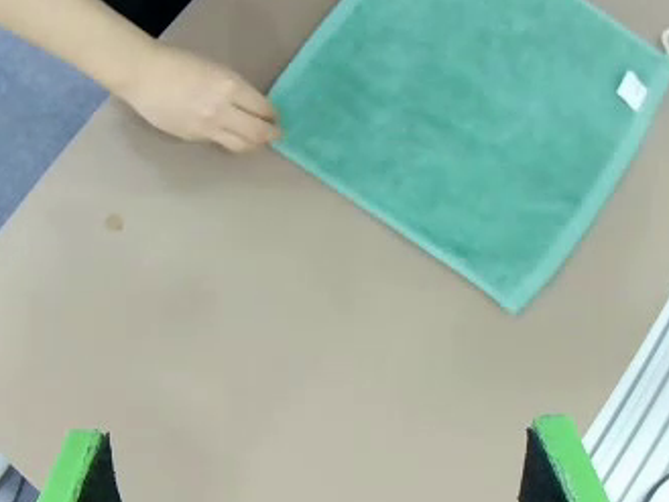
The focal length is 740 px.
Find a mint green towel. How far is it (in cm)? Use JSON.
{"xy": [454, 102], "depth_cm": 73.7}
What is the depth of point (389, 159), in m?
0.729
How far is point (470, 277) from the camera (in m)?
0.692
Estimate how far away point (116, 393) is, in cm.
69.0
